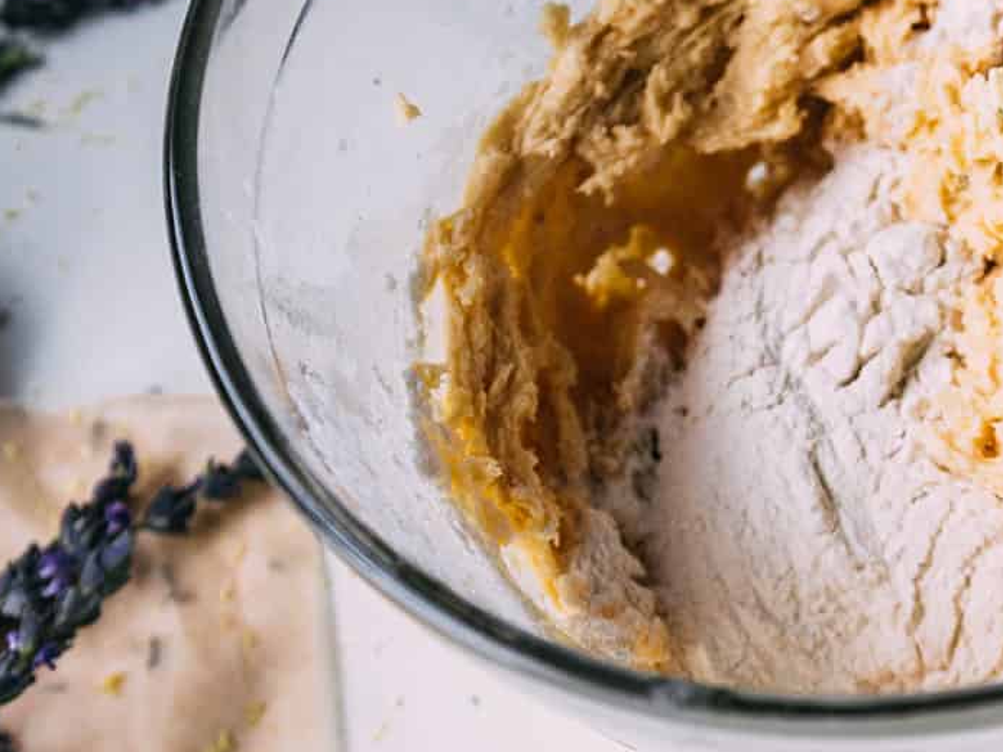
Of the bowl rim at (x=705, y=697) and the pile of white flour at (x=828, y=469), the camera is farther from the pile of white flour.
